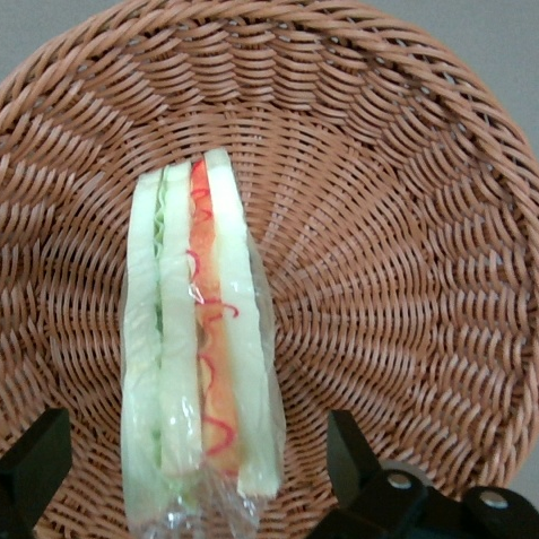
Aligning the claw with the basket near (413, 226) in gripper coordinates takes 10.6cm to the right and 6.7cm up.
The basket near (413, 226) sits 14.8cm from the gripper's fingertips.
